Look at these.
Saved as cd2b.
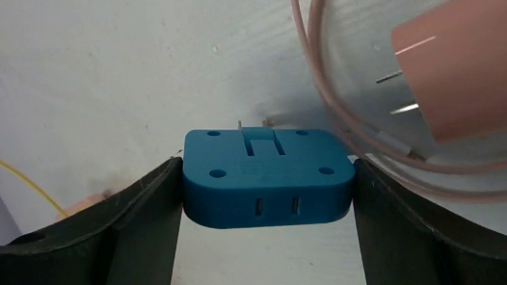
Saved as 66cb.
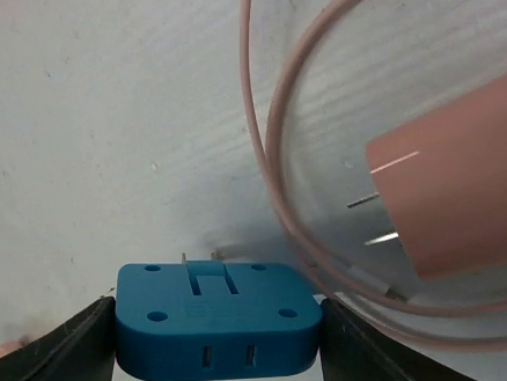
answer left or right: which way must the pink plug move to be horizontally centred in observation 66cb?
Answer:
left
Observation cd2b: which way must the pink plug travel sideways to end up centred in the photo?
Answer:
left
